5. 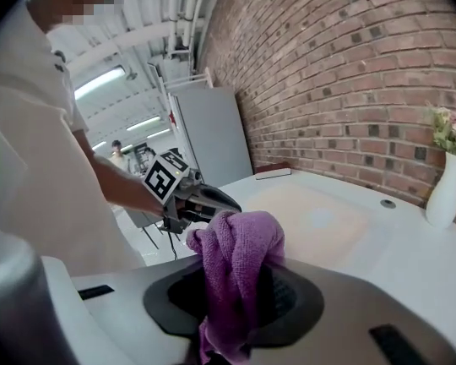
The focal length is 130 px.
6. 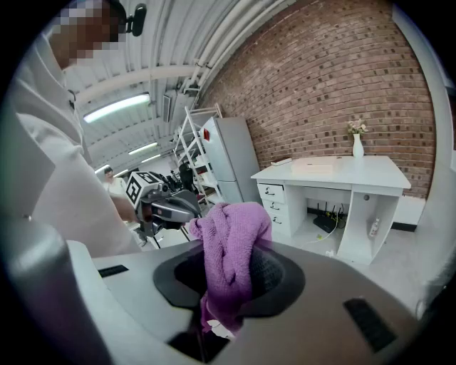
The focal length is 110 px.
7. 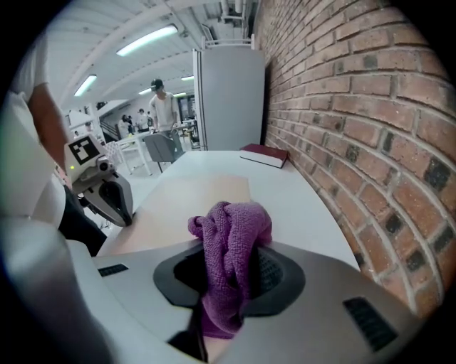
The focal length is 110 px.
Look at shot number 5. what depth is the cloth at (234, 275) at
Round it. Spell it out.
Three inches
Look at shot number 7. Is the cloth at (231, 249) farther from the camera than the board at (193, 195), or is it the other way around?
The board
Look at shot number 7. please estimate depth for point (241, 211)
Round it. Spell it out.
Four inches
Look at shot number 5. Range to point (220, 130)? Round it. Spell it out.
Forty-four inches
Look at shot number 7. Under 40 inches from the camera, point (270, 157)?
Yes
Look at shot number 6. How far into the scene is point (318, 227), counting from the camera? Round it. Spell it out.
Forty-one inches
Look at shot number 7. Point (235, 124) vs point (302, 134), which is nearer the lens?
Point (302, 134)
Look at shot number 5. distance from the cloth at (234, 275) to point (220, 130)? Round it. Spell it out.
Forty-six inches
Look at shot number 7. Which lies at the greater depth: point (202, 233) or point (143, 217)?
Point (143, 217)
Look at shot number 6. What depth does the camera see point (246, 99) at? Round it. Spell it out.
Fifty-four inches
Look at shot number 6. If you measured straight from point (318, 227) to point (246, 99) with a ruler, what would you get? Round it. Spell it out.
Seventy-nine inches
